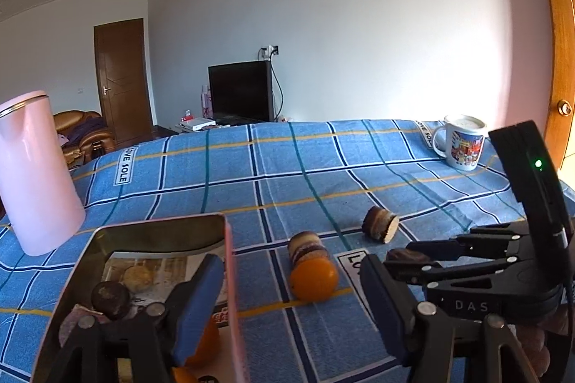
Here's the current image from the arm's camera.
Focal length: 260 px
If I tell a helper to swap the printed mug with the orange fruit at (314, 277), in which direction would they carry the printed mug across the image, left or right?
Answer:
left
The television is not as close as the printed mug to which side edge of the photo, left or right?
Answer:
right
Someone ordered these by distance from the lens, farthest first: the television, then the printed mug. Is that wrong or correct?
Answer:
correct
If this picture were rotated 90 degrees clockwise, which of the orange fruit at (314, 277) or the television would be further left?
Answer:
the orange fruit
